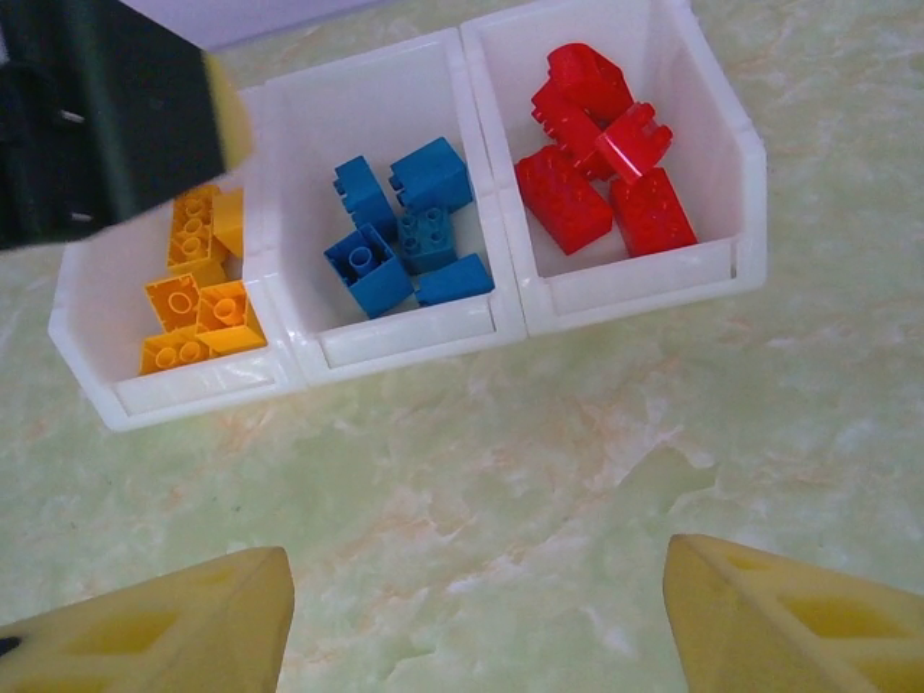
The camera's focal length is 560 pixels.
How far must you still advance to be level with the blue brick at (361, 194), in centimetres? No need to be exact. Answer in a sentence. The forward offset of the blue brick at (361, 194) from the gripper's fingertips along the tool axis is 26 cm.
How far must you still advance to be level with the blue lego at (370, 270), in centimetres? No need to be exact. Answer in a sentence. The forward offset of the blue lego at (370, 270) from the gripper's fingertips along the tool axis is 23 cm.
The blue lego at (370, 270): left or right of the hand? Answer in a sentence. To bring the tool in line with the blue lego at (370, 270), nudge it left.
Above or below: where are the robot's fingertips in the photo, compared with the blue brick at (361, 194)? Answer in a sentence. In the photo, the robot's fingertips are below the blue brick at (361, 194).
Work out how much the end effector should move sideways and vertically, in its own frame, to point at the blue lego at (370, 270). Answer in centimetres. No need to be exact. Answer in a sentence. Aligning the claw with the blue lego at (370, 270) in the tool frame takes 6 cm left and 2 cm down.
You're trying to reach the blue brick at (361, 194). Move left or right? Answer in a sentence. The blue brick at (361, 194) lies to the gripper's left.
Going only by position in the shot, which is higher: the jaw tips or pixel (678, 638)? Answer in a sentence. In the shot, the jaw tips appear higher than pixel (678, 638).
